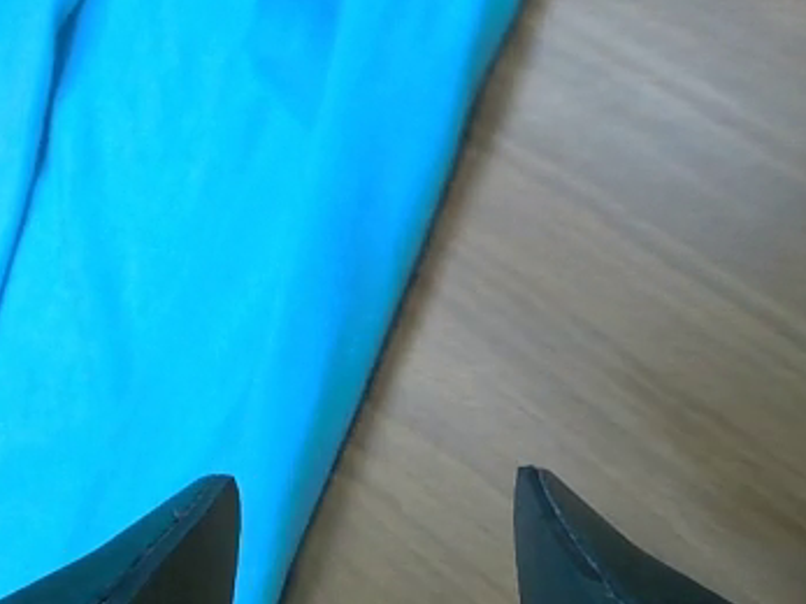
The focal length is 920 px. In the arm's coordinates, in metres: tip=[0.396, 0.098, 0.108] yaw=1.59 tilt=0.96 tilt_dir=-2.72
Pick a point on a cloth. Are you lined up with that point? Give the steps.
Cloth: pixel (193, 47)
Spot straight below the gripper: (551, 444)
Error right in the image ≈ -0.103 m
Error up in the image ≈ 0.110 m
Image right, in the arm's axes = (cos(yaw), sin(yaw)) = (cos(1.59), sin(1.59)) = (-0.019, 1.000)
Image up, in the arm's axes = (-sin(yaw), cos(yaw)) = (-1.000, -0.019)
Move = error right * image right + error up * image up = -0.103 * (-0.019, 1.000) + 0.110 * (-1.000, -0.019) = (-0.108, -0.105) m
New position = tip + move = (0.396, 0.098) + (-0.108, -0.105) = (0.288, -0.007) m
Length of the move = sqrt((-0.108)^2 + (-0.105)^2) = 0.151 m
Lined up (within 0.02 m)? 0.151 >= 0.02, so no
